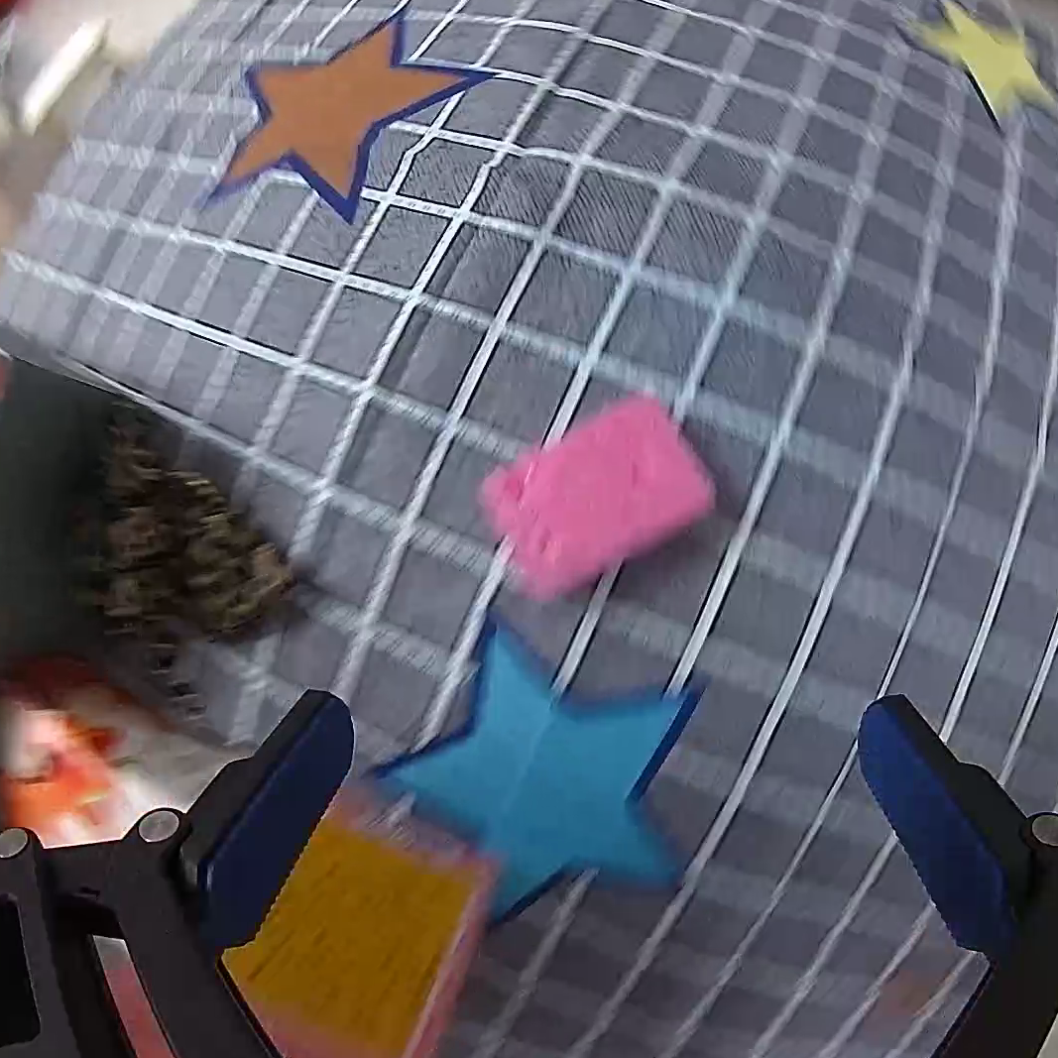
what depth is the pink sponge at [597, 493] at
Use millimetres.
Approx. 201 millimetres
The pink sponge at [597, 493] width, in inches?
Approx. 1.8 inches
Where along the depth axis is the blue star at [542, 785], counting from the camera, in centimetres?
Approx. 21.6 centimetres
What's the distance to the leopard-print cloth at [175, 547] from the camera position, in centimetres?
Approx. 19.2 centimetres
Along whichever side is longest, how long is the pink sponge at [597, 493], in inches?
Approx. 2.8 inches
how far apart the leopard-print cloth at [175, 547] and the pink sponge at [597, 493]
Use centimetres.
Approx. 16.3 centimetres
